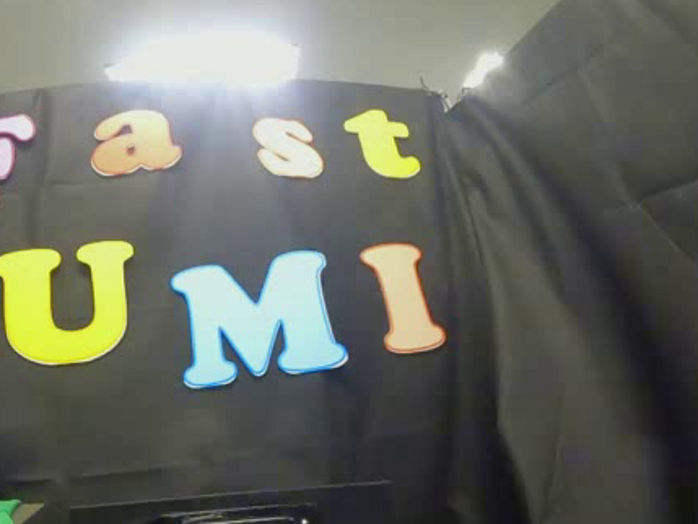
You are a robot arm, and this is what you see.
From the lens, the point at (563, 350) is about 1.117m away.
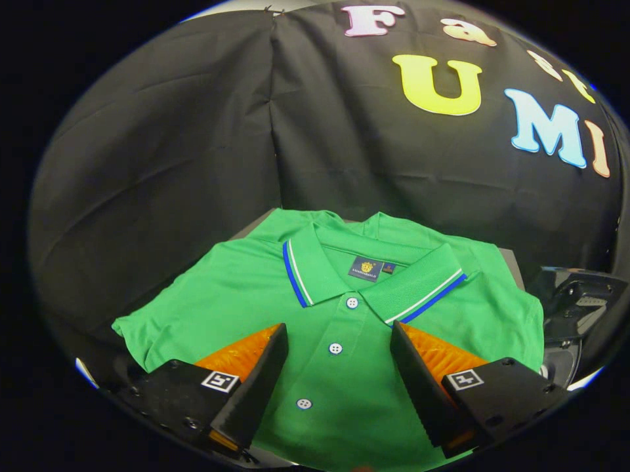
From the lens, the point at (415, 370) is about 0.076m away.
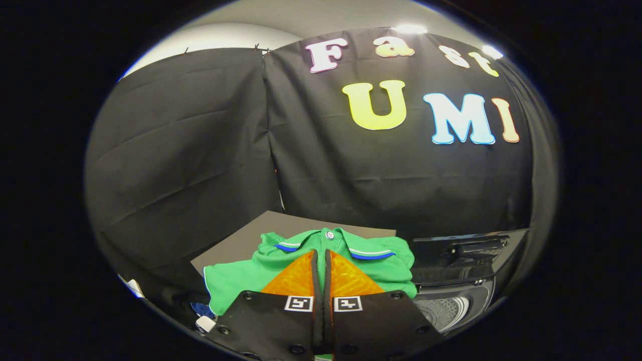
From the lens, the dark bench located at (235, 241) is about 0.332m away.
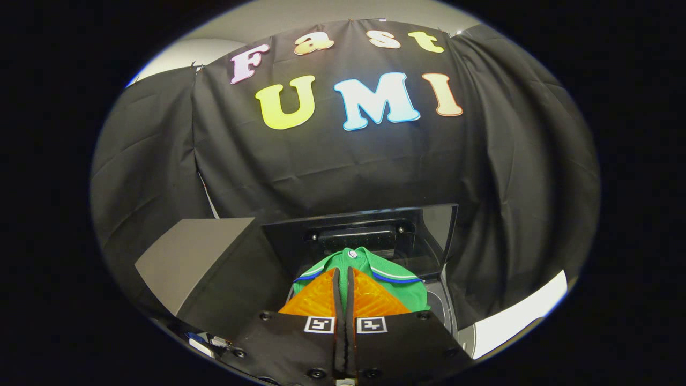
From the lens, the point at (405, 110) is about 0.679m away.
